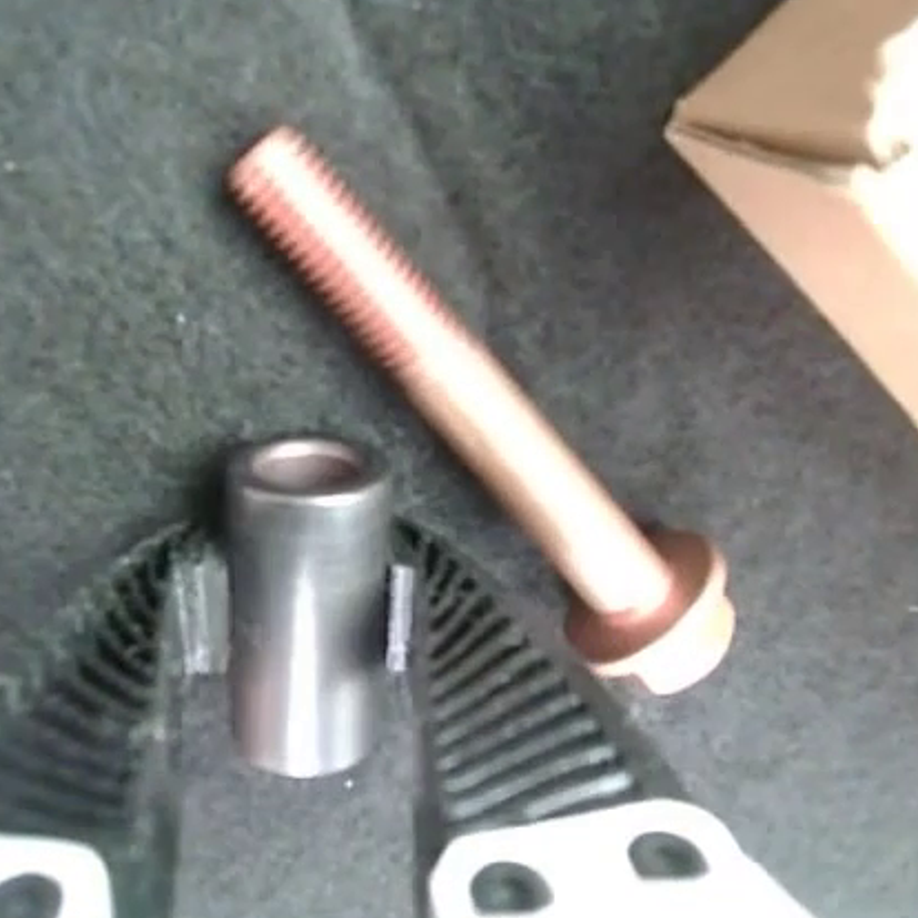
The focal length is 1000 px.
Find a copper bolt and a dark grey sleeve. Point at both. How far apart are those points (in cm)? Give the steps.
Copper bolt: at (486, 426), depth ≈ 11.3 cm
Dark grey sleeve: at (300, 635), depth ≈ 11.2 cm
Gap across the image ≈ 3.1 cm
Depth gap = 11.3 − 11.2 = 0.1 cm
Distance = √(gap across the image² + depth gap²) = √(3.1² + 0.1²) = 3.1 cm
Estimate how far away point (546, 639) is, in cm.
10.4
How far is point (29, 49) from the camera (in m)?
0.10
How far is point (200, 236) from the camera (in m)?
0.11
